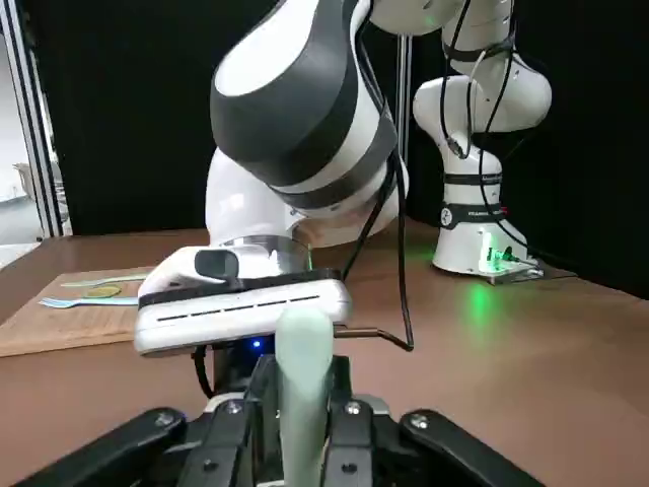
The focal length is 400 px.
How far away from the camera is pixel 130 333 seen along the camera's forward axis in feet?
1.81

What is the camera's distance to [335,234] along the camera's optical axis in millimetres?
323

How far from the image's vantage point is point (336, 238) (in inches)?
13.04

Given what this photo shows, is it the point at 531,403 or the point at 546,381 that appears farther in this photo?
the point at 546,381

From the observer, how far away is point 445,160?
0.78 meters

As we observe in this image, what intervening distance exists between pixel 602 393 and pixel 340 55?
0.45 meters

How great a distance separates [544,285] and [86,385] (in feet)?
2.48

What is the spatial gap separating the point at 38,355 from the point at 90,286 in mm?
224

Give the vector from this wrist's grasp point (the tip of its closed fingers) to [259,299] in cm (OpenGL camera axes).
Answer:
(-2.8, 2.3, -5.8)

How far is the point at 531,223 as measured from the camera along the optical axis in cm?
85.4

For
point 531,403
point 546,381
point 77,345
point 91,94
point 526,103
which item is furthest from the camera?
point 91,94

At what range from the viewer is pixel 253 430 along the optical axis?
110 mm

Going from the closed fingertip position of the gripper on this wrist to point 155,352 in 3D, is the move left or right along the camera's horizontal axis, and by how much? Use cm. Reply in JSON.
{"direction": "left", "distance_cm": 8.4}

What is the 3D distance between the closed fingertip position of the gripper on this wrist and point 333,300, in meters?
0.06

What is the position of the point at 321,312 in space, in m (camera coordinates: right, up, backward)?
(-0.002, -0.023, -0.141)

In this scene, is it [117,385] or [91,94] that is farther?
[91,94]

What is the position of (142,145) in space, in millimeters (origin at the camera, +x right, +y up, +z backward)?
(-557, 314, -1186)

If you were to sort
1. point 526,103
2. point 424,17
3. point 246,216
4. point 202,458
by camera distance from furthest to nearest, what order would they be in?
1. point 526,103
2. point 424,17
3. point 246,216
4. point 202,458

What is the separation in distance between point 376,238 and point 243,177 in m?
0.84

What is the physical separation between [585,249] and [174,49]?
1.17 meters

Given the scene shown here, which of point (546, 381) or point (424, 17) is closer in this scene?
point (424, 17)

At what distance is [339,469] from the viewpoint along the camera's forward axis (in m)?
0.08

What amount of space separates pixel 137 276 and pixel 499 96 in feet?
2.46

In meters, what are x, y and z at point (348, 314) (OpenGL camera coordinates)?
(0.012, -0.036, -0.217)

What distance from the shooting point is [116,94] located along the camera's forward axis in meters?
1.14

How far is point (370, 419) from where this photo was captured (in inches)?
4.08

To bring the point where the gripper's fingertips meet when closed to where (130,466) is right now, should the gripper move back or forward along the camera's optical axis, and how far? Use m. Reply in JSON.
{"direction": "back", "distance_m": 0.065}
